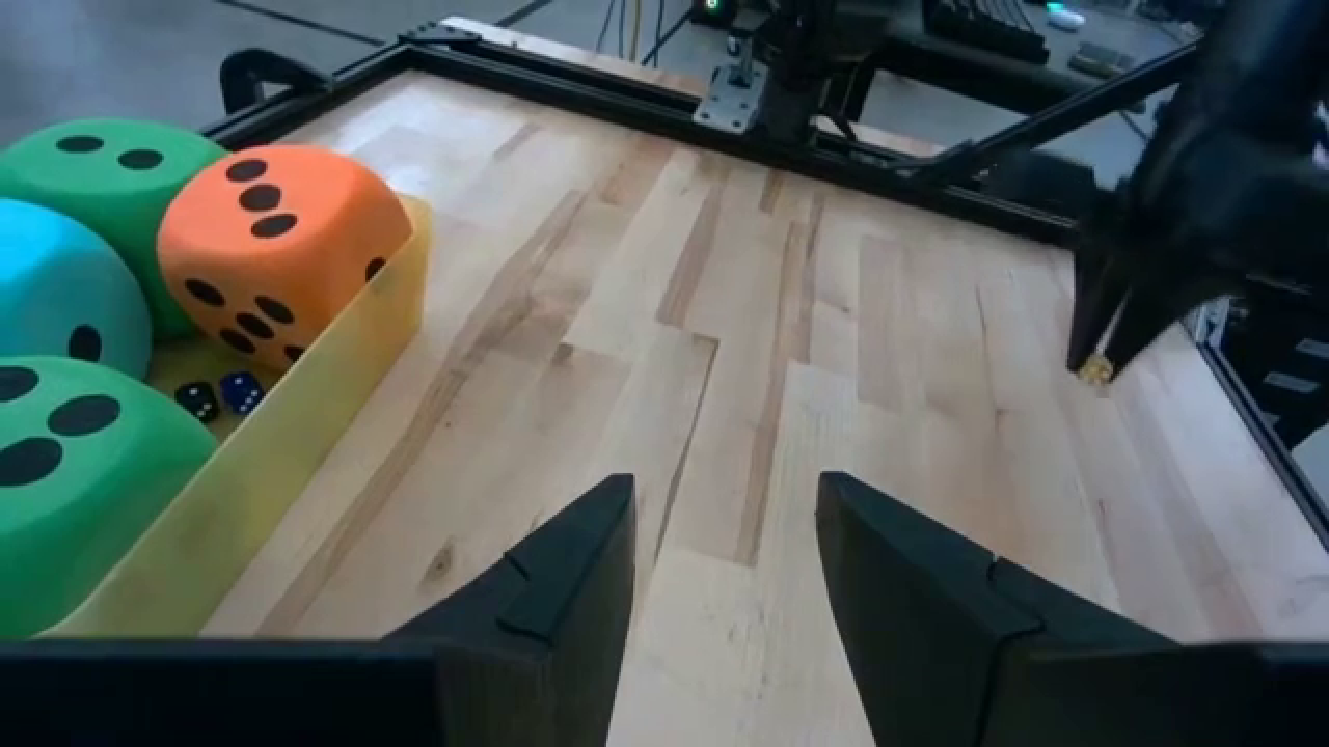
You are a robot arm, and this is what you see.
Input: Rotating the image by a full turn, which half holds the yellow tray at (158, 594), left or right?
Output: left
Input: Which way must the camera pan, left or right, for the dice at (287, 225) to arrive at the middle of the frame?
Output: left
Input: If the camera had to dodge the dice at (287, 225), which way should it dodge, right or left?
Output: right
